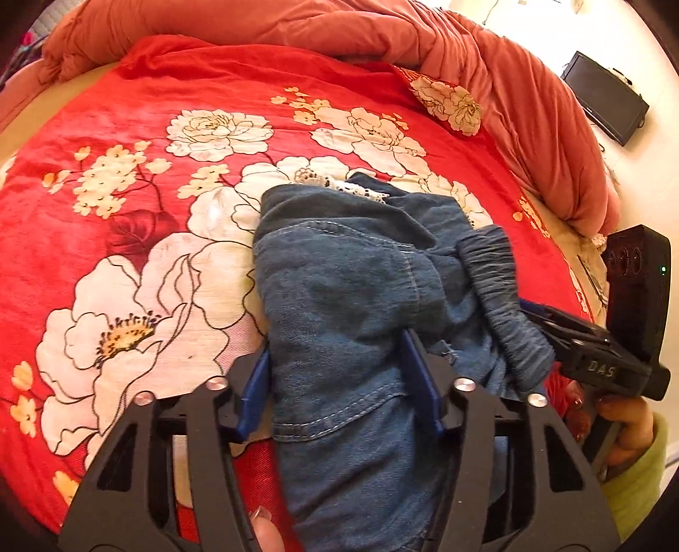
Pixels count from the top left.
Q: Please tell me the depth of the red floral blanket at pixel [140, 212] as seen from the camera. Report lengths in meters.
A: 0.135m.
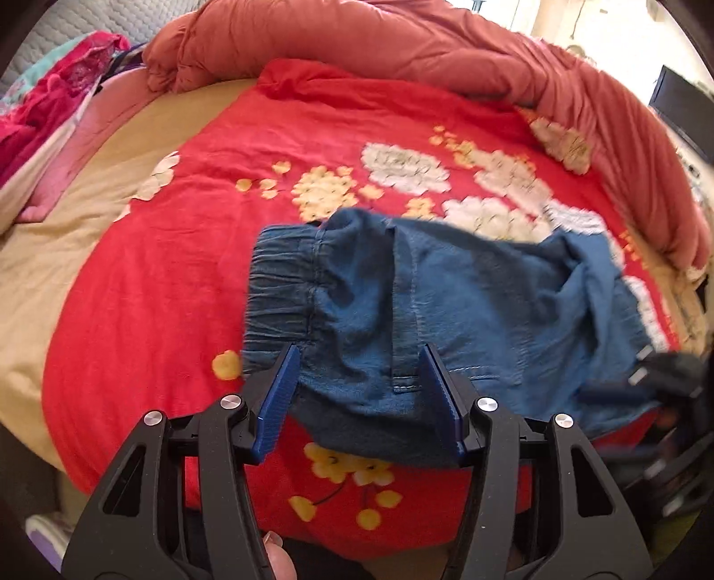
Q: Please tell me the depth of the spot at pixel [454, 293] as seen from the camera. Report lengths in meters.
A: 0.155m.
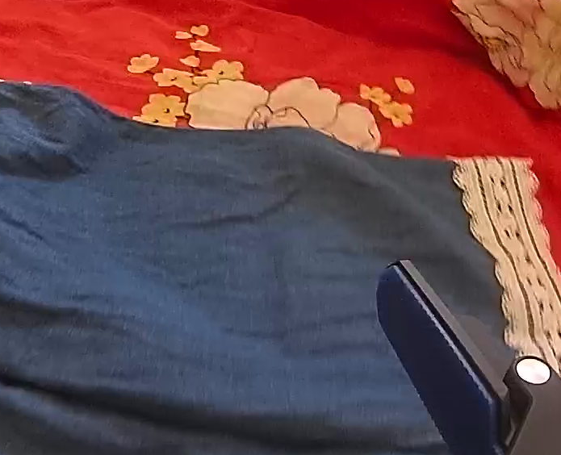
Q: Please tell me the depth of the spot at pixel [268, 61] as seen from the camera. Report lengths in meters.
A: 0.374m.
